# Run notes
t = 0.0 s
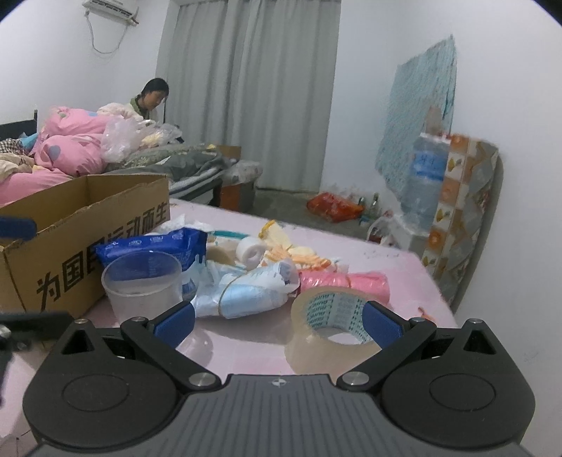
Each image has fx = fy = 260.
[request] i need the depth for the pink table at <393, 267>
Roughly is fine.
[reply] Somewhere near 0.4 m.
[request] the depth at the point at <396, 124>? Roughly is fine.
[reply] Its depth is about 1.9 m.
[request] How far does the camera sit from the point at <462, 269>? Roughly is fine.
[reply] About 0.8 m.
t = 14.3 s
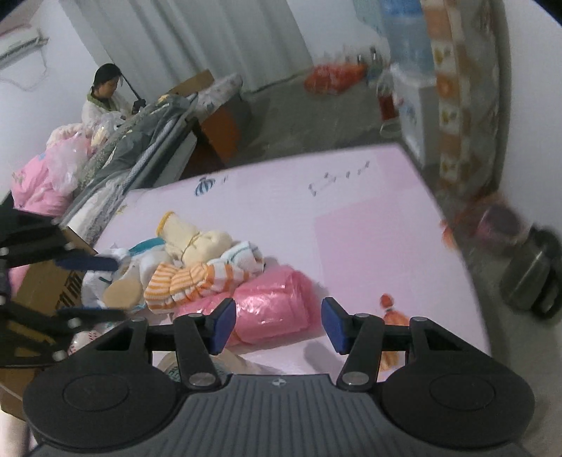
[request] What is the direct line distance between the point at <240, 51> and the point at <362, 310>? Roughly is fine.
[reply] Estimated: 2.6 m.
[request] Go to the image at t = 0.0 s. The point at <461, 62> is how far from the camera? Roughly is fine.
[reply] The camera is 0.9 m from the point at <461, 62>.
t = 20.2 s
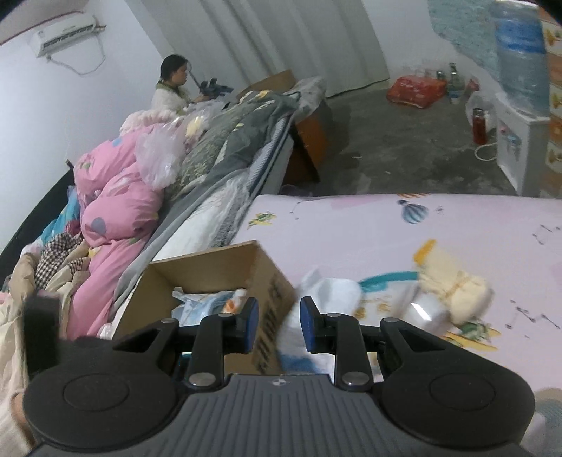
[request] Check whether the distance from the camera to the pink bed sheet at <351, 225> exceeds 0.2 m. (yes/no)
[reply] Yes.
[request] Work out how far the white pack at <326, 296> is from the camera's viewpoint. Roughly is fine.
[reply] I'd say 0.3 m.
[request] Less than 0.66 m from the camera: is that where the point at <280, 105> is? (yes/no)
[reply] No.
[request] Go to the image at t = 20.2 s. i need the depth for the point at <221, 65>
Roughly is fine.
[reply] Roughly 2.3 m from the viewpoint.
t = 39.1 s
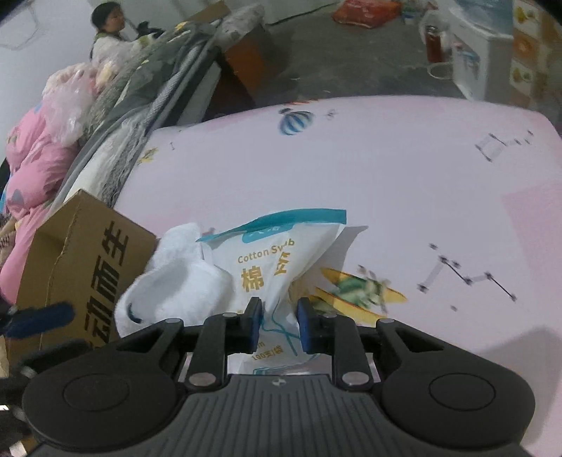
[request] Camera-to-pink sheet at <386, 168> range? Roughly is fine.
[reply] Somewhere near 0.2 m.
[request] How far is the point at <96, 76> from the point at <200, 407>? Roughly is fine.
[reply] Estimated: 0.9 m.
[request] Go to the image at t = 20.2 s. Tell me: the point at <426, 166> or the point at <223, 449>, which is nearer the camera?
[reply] I'd say the point at <223, 449>.
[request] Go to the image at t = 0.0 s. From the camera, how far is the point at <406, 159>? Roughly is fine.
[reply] Roughly 1.7 m.
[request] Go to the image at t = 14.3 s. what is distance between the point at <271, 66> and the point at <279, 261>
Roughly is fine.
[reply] Roughly 2.5 m in a straight line.
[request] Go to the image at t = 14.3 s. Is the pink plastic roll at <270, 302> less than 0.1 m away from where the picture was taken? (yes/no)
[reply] No.
